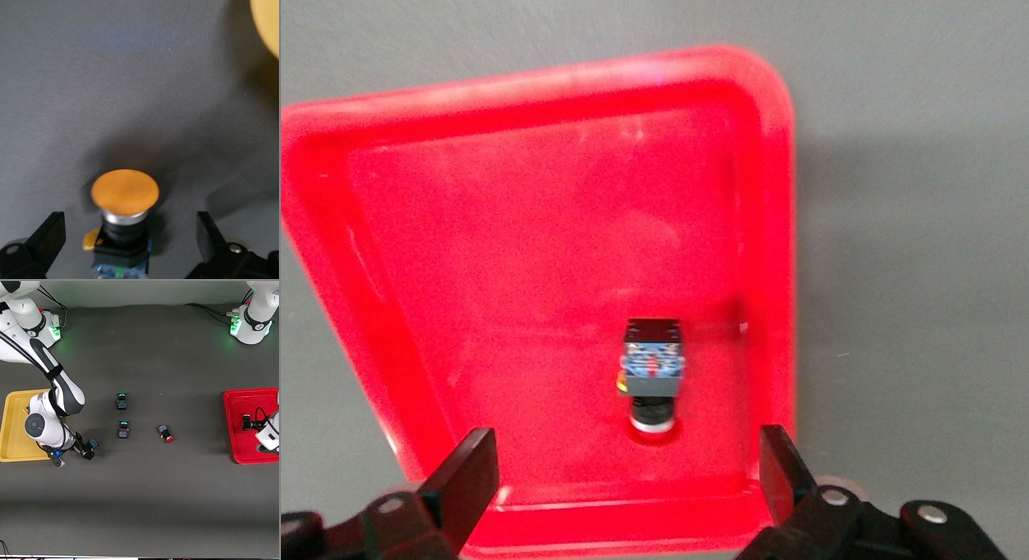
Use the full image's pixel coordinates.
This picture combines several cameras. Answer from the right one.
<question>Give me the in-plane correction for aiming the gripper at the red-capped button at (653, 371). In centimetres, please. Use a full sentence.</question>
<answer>Getting the TCP in line with the red-capped button at (653, 371) takes 0.7 cm to the right and 0.2 cm up.</answer>
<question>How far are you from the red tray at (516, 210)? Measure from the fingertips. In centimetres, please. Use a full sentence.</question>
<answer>The distance separating the red tray at (516, 210) from the fingertips is 15.9 cm.</answer>
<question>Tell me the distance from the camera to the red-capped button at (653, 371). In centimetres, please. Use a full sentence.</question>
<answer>Seen from the camera, the red-capped button at (653, 371) lies at a depth of 26.9 cm.</answer>
